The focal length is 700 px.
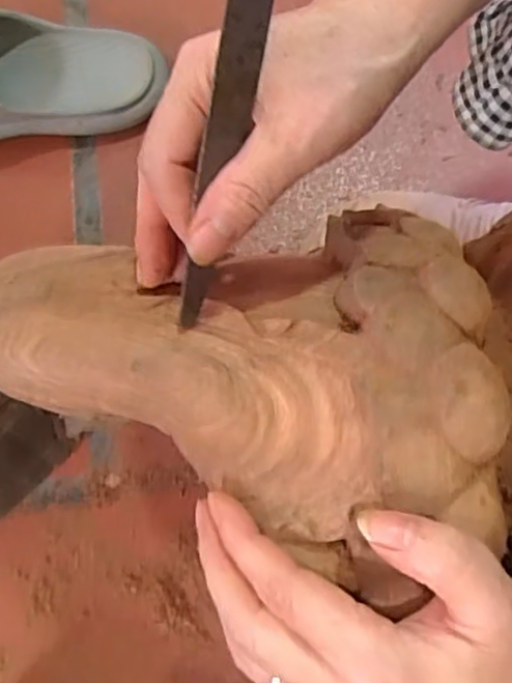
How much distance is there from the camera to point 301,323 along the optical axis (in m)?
0.284

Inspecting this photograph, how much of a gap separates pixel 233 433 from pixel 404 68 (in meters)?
0.150

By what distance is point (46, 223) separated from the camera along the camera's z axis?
51.6cm

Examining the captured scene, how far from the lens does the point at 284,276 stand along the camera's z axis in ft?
1.027

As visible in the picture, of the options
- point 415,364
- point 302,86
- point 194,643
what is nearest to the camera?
point 302,86

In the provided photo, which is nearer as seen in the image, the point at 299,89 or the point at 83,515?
the point at 299,89

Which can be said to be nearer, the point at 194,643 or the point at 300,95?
the point at 300,95

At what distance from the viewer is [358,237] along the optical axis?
0.317 meters

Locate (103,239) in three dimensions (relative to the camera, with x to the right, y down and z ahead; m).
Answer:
(-0.116, -0.077, 0.520)

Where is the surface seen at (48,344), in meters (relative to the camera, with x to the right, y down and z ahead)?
(-0.080, 0.001, 0.268)

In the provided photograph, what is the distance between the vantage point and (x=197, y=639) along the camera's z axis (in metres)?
0.456

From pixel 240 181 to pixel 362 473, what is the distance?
116mm

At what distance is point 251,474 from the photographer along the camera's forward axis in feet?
0.929

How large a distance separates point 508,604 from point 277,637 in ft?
0.265

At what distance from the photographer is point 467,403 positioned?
10.16 inches

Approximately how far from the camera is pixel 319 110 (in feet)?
0.770

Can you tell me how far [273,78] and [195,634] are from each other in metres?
0.352

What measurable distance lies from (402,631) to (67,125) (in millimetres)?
406

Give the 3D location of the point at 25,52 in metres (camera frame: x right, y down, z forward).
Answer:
(-0.176, -0.221, 0.508)

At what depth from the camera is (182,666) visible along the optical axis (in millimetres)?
460

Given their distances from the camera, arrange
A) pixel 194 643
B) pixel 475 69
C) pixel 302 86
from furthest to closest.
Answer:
pixel 194 643 > pixel 475 69 > pixel 302 86

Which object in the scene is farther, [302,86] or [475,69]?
[475,69]

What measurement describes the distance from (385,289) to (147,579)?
27.8 centimetres
